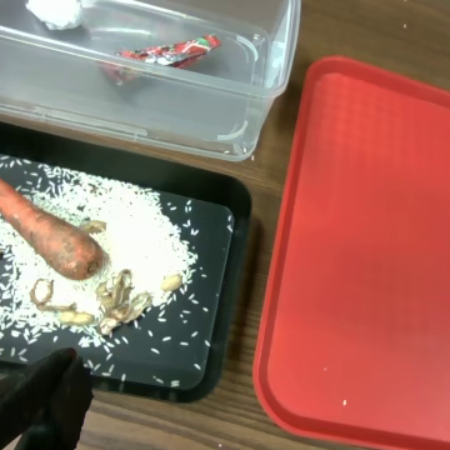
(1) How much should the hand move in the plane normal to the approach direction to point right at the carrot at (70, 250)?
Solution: 0.159 m left; 0.078 m down
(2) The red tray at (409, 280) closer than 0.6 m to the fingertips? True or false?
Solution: true
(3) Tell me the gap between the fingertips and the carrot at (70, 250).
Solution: 0.262 m
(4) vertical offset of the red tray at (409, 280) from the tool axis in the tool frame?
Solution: 0.153 m down
